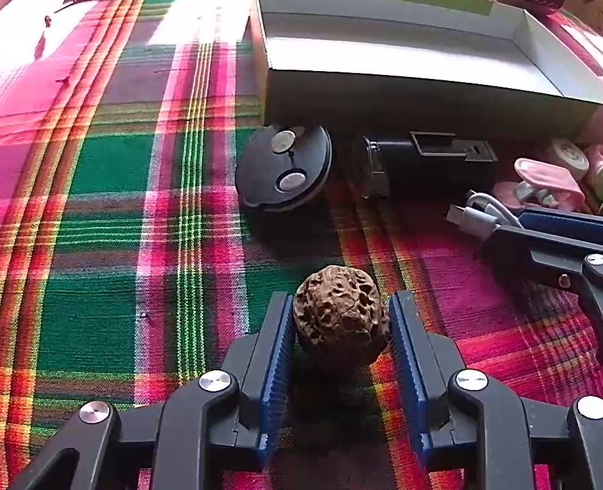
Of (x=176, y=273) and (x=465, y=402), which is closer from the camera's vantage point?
(x=465, y=402)

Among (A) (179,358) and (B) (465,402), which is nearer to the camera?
(B) (465,402)

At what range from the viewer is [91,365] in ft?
0.39

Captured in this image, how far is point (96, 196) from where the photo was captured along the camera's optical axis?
15.6cm

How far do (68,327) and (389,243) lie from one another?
0.13 metres

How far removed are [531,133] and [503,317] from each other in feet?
0.42

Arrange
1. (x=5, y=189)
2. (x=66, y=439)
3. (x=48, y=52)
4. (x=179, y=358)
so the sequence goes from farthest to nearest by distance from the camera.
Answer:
(x=48, y=52) → (x=5, y=189) → (x=179, y=358) → (x=66, y=439)

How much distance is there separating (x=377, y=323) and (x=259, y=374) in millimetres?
38

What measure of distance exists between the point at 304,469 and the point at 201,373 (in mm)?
44

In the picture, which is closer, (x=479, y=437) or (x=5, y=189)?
(x=479, y=437)

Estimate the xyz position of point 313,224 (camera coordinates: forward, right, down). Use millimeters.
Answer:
(160, 5, -8)

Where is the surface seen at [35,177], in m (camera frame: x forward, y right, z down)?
(0.158, -0.125, -0.027)

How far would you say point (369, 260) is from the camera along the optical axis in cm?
15.3

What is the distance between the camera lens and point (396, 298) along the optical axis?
11.6 centimetres

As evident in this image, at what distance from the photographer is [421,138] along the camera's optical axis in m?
0.17

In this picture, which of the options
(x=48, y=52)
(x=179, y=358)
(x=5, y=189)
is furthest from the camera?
(x=48, y=52)

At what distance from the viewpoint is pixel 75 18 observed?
24.6 cm

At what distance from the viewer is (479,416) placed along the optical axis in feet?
0.23

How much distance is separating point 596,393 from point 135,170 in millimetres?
217

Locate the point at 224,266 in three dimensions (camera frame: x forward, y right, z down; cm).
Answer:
(14.5, -2.8, 0.8)

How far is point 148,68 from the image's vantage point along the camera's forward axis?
21.3cm

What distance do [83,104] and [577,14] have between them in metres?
0.96

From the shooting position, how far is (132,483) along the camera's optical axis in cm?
7.0
